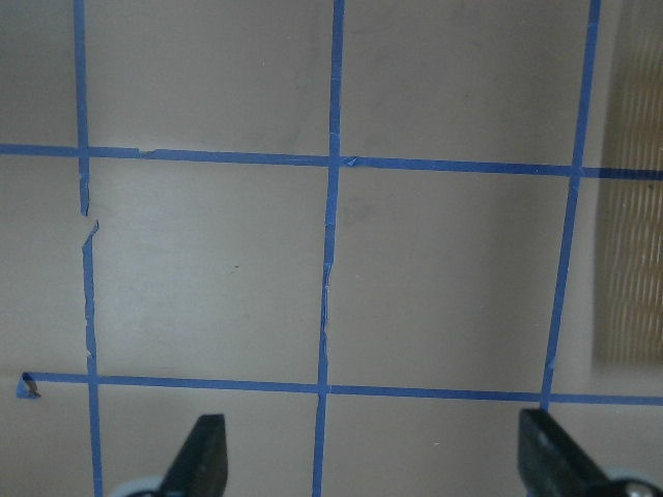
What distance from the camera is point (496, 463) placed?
0.530 m

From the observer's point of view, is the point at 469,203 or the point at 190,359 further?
the point at 190,359

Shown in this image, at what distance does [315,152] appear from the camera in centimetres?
46.9

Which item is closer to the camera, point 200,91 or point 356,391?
point 200,91

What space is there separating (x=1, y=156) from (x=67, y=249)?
4.28 inches

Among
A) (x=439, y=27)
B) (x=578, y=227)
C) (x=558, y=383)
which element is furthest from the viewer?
(x=558, y=383)

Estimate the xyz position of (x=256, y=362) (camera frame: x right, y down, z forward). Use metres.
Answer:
(-0.082, 0.121, 0.510)

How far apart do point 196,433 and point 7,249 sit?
467 mm

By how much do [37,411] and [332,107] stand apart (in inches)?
17.82

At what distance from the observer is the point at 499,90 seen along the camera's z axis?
0.457 m

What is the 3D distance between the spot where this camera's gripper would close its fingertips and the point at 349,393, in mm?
369

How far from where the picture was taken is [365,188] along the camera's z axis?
47.5 cm

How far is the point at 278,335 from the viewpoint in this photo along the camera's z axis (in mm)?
504

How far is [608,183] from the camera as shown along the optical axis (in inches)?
18.60

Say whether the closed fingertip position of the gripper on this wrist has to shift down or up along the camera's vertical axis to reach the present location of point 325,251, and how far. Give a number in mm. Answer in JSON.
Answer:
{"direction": "up", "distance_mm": 55}

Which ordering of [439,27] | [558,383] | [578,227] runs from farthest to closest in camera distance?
[558,383]
[578,227]
[439,27]

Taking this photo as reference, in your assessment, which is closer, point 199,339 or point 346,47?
point 346,47

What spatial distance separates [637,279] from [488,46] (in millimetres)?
279

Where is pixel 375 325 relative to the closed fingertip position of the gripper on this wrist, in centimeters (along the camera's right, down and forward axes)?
(3.2, 2.3, 34.1)

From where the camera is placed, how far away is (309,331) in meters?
0.503

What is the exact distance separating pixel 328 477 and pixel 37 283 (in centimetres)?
37.3

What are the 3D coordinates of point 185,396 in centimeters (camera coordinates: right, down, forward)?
(-15.9, 15.9, 51.8)

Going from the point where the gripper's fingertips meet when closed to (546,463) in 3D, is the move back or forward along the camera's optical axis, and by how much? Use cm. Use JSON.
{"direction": "back", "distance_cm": 3.4}

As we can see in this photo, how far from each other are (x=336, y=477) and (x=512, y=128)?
41.3 centimetres

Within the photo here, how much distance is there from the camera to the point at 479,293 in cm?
49.4

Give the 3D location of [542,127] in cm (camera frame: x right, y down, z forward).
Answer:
(20.1, -11.6, 46.3)

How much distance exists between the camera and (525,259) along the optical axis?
19.18 inches
